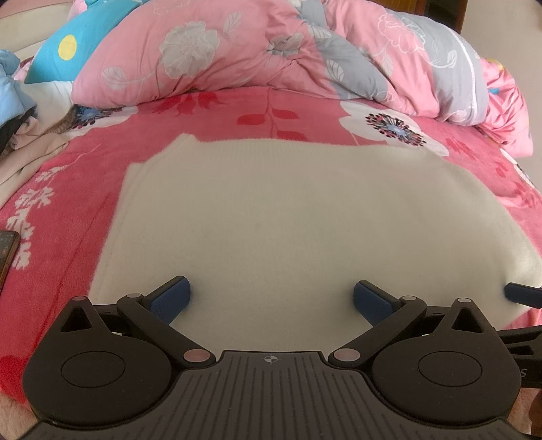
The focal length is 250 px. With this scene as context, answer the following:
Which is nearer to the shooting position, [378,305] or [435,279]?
[378,305]

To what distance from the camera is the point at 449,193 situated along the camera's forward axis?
0.792ft

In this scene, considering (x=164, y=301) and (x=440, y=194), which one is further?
(x=440, y=194)

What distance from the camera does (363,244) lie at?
6.89 inches

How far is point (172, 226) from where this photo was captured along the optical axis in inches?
6.67

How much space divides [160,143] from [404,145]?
401mm

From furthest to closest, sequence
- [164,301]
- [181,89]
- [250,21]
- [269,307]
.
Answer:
[181,89], [250,21], [269,307], [164,301]

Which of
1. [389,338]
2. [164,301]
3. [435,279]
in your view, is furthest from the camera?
[435,279]

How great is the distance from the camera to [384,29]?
38.0cm

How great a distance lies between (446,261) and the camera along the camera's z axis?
6.75 inches

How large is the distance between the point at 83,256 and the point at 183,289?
11.7 centimetres

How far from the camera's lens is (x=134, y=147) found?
0.296m

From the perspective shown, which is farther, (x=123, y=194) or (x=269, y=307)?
(x=123, y=194)

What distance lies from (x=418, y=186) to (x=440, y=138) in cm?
35.5

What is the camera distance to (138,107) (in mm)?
395

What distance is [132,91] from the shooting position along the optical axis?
0.336m

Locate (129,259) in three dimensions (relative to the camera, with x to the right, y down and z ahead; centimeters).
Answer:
(-9.1, 2.2, 14.5)

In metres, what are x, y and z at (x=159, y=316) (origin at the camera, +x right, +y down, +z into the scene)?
(-0.050, 0.041, 0.101)

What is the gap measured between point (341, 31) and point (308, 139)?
31.3cm

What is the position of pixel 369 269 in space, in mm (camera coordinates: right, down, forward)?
(66, 29, 161)

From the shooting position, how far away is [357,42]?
419mm

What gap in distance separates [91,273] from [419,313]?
21.1 cm

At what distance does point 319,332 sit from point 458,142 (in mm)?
622
